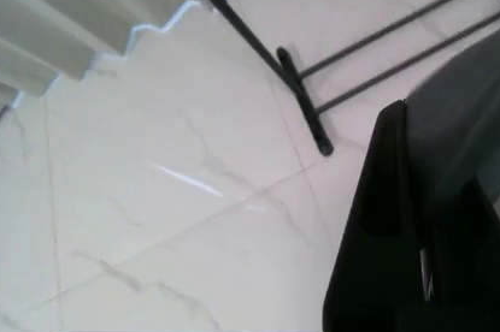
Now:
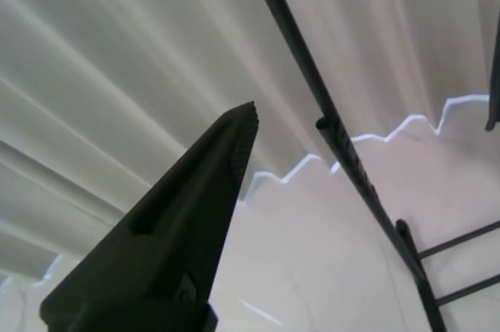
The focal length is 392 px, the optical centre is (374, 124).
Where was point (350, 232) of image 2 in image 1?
[235, 67]
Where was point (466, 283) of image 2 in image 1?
[343, 92]
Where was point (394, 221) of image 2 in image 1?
[274, 50]
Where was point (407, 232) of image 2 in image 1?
[288, 58]
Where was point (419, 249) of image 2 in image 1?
[300, 71]
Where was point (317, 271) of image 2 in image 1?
[207, 105]
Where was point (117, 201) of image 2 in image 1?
out of view
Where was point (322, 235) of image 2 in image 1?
[209, 74]
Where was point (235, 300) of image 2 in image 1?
[132, 143]
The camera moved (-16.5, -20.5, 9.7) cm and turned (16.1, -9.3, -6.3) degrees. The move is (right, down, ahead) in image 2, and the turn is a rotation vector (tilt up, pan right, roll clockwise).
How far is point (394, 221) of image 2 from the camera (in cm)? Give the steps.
In image 1: (274, 50)
Lens distortion: small
Corrected for the turn = (274, 50) rotated by (-16.1, 9.3, 6.3) degrees = (343, 155)
Disparity in y = 155 - 221 = -66 px
Pixels from centre = 155 - 124 = 31 px
Depth = (focal length * move down - pixels from centre * move ahead) / disparity = (392 * (-20.5) - 31 * 9.7) / (-66) = (-8036 - 300.7) / (-66) = -8336.7 / (-66) = 126.3 cm
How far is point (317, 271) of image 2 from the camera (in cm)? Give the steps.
In image 1: (207, 105)
Lens distortion: small
Corrected for the turn = (207, 105) rotated by (-16.1, 9.3, 6.3) degrees = (273, 200)
Disparity in y = 200 - 271 = -71 px
Pixels from centre = 200 - 124 = 76 px
Depth = (focal length * move down - pixels from centre * move ahead) / disparity = (392 * (-20.5) - 76 * 9.7) / (-71) = (-8036 - 737.2) / (-71) = -8773.2 / (-71) = 123.6 cm
